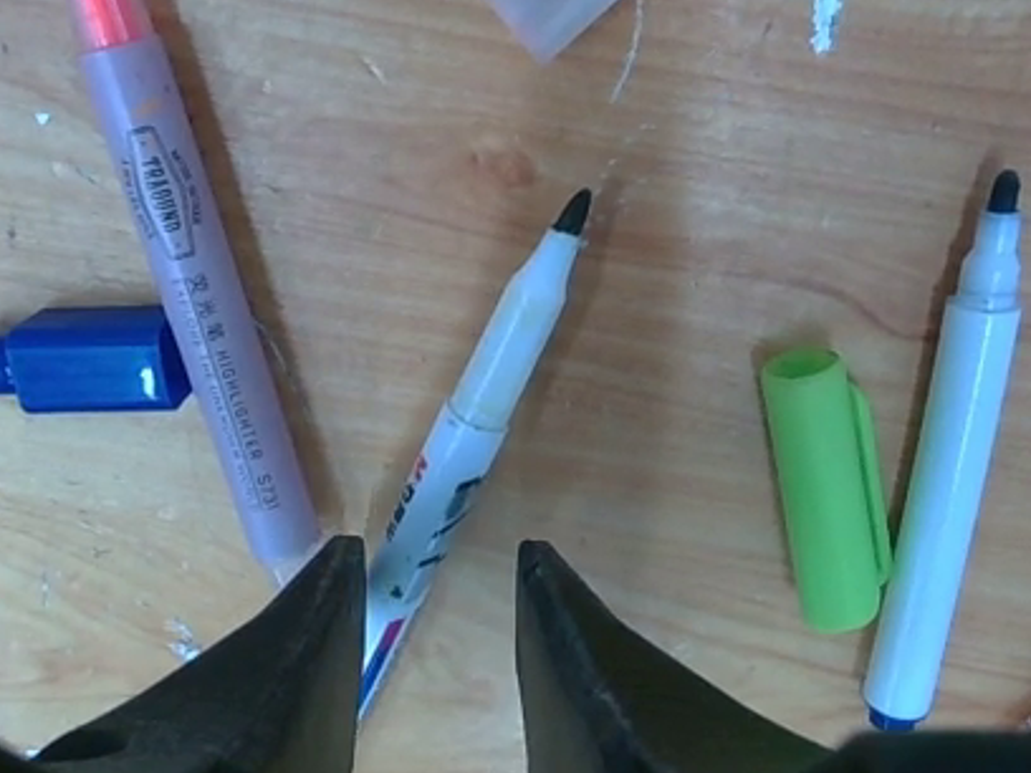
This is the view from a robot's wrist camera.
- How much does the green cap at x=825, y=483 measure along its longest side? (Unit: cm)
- 4.3 cm
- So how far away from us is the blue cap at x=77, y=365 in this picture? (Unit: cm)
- 13.7 cm
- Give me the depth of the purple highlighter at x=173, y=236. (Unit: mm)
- 129 mm
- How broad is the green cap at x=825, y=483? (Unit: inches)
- 0.6 in
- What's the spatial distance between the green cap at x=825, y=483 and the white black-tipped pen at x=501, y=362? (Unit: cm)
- 4.8 cm
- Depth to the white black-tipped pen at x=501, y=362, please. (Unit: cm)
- 13.5 cm
